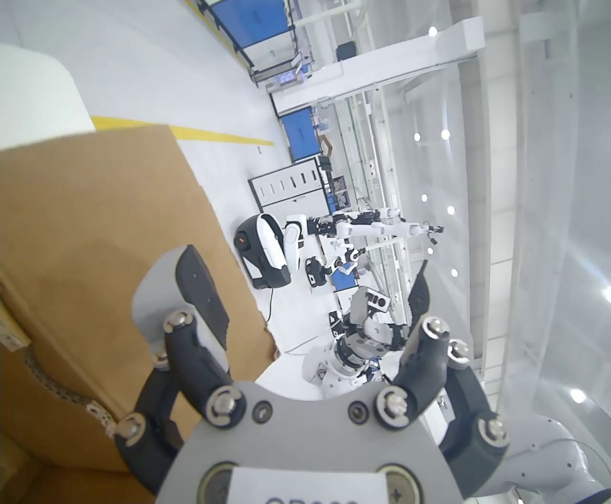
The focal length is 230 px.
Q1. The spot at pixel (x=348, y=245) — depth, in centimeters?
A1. 557.6

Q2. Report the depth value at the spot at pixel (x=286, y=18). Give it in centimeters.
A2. 329.2

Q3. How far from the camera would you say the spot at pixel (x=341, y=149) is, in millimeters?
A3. 6899

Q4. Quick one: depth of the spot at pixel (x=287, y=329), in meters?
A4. 2.939

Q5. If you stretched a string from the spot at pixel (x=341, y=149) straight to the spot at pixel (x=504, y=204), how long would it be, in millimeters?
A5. 4534

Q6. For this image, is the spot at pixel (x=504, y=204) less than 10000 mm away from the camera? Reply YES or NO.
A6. YES

